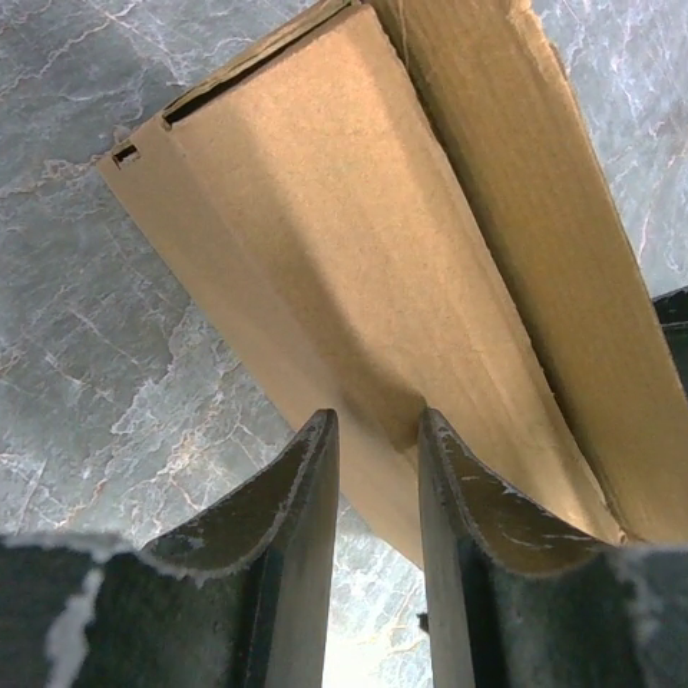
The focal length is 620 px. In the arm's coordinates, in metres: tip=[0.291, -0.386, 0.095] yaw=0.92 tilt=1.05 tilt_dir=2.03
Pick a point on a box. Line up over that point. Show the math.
Box: pixel (304, 204)
Where the gripper would land: (375, 423)
Error right in the image ~ -0.027 m
Error up in the image ~ 0.046 m
Image right, in the arm's axes = (cos(yaw), sin(yaw)) = (cos(0.92), sin(0.92)) = (0.606, 0.796)
Image up, in the arm's axes = (-sin(yaw), cos(yaw)) = (-0.796, 0.606)
Move = error right * image right + error up * image up = -0.027 * (0.606, 0.796) + 0.046 * (-0.796, 0.606) = (-0.053, 0.006) m
New position = tip + move = (0.291, -0.386) + (-0.053, 0.006) = (0.238, -0.380) m
Distance to move = sqrt((-0.053)**2 + 0.006**2) = 0.053 m
Lined up before the move (within 0.02 m)? 0.053 >= 0.02, so no
